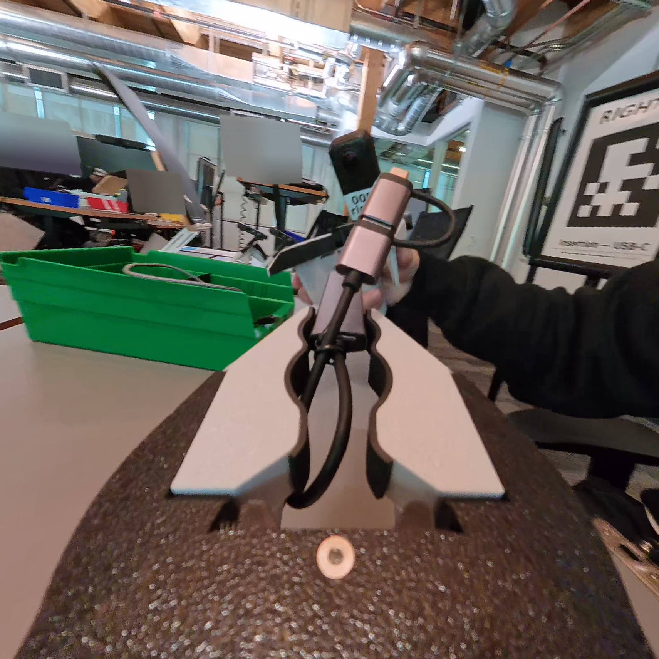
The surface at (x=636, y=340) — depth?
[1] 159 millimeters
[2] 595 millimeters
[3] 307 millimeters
3
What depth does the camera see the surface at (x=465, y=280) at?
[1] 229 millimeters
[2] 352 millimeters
2
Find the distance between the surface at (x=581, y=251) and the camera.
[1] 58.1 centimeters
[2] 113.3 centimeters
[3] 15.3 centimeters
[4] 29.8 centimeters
1
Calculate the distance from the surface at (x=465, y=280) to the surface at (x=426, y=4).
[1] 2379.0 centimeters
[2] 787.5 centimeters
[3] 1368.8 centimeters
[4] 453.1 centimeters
4
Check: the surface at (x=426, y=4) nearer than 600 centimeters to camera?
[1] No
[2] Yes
2
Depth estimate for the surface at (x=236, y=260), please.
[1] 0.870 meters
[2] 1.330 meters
2
